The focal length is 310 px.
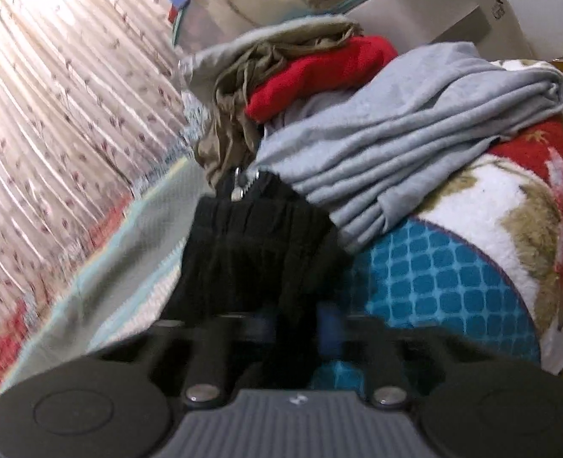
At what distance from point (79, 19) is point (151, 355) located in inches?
64.12

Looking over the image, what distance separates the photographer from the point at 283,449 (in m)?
0.043

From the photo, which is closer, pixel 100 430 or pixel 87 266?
pixel 100 430

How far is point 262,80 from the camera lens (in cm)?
31.4

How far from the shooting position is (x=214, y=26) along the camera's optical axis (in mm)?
794

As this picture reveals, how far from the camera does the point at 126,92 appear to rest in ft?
3.911

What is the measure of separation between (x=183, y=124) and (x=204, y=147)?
3.464ft

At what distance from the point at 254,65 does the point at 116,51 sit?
1241 mm

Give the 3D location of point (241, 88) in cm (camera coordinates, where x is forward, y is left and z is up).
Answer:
(32.1, 4.4, 15.2)

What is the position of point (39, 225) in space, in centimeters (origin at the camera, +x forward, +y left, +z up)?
(113.8, 109.9, 1.5)

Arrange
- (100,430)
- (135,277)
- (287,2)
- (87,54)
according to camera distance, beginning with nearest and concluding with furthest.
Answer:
(100,430), (287,2), (135,277), (87,54)

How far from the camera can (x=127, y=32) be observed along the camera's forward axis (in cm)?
111.1

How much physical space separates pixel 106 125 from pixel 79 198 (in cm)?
34.3

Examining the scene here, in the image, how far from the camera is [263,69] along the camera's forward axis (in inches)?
12.10

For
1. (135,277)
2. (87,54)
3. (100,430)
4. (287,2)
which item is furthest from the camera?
(87,54)

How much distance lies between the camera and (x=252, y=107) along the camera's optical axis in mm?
319

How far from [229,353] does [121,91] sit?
57.10 inches

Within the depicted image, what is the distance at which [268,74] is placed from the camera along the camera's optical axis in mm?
309

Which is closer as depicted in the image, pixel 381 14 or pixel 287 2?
pixel 381 14

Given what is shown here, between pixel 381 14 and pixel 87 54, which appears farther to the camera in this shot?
pixel 87 54

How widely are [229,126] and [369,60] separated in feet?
0.578

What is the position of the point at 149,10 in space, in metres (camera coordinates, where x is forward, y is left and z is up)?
(1.121, 0.620, 0.997)

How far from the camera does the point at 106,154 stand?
122.5 centimetres
